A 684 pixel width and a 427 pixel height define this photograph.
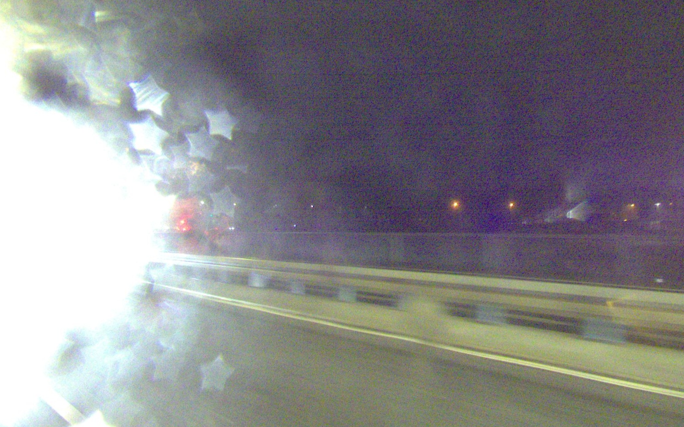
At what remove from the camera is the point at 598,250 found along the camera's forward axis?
741 cm

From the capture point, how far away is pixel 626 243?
704 cm

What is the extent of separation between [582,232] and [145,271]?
481 inches

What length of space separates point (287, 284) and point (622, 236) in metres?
6.40

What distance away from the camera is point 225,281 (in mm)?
10405

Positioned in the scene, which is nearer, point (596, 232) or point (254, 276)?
point (596, 232)

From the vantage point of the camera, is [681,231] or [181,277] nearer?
[681,231]

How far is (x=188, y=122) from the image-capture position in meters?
2.58

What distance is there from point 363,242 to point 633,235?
582cm

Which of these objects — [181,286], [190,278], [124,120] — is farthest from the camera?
[190,278]

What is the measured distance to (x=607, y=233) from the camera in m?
7.24

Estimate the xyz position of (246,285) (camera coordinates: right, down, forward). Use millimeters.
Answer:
(-2173, 1586, 10025)

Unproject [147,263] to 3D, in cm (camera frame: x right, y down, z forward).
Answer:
(-632, 159, 1434)

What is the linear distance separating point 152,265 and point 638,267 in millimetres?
14277

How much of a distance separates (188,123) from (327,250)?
9.37m

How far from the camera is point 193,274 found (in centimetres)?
1254

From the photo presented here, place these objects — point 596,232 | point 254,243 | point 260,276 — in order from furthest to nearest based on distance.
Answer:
point 254,243 > point 260,276 > point 596,232

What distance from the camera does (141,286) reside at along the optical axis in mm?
11329

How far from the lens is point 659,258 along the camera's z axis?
677 centimetres

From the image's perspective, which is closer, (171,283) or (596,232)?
(596,232)

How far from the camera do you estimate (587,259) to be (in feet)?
24.5

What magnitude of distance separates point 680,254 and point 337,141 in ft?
22.1

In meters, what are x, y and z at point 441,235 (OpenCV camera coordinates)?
(2.13, 0.45, 9.38)
